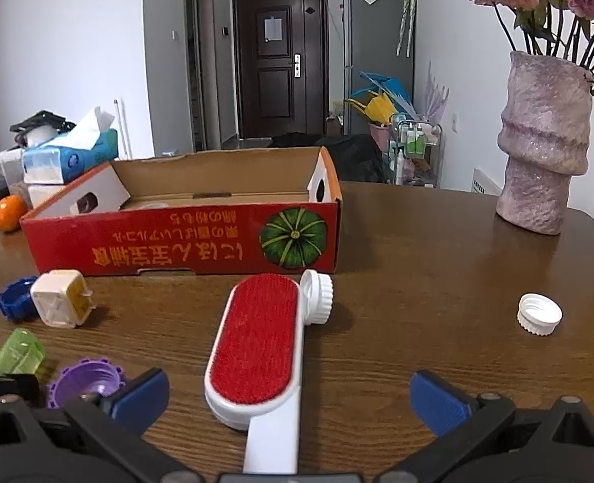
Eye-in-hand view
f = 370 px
- what is distance between the box at pixel (190, 244) and the spot at pixel (550, 339)
In cm, please. Use a full sentence.
- The direct distance between the box at pixel (190, 244) and the spot at pixel (550, 339) works out to 32.2 centimeters.
- Q: distance between the smaller white cap at pixel (317, 297) and the spot at pixel (73, 371) in cm? Use a full sentence.
- The segment joining the smaller white cap at pixel (317, 297) and the spot at pixel (73, 371) has a length of 17.4 centimeters.
- How far from the camera would you say the spot at pixel (550, 339) is in cm? Use a full sentence.
- Relative to the camera, the spot at pixel (550, 339) sits at a depth of 24.6 centimeters.
- How far from the camera would you say the smaller white cap at pixel (317, 297) is in cm? Use a full sentence.
- Seen from the camera, the smaller white cap at pixel (317, 297) lies at a depth of 25.1 centimeters.
- How far off is the spot at pixel (73, 371) from whoever took this picture in cm? Use a full sentence.
- The distance from the camera to the spot at pixel (73, 371) comes out to 19.8 centimeters.
- Need the closer of the box at pixel (190, 244) and the spot at pixel (349, 419) to the camera. Use a full sentence.
- Of the spot at pixel (349, 419) and the box at pixel (190, 244), the one nearer the lens is the spot at pixel (349, 419).
- Ranking the spot at pixel (156, 88) and the spot at pixel (140, 265) by distance from the camera, which comes out farther? Use a full sentence.
- In terms of distance to the camera, between the spot at pixel (156, 88) and the spot at pixel (140, 265) the larger belongs to the spot at pixel (156, 88).
- How far does the camera sit from the spot at pixel (411, 61) in cm? Use a full sentence.
- In camera coordinates, the spot at pixel (411, 61) has a depth of 260.9 centimeters.
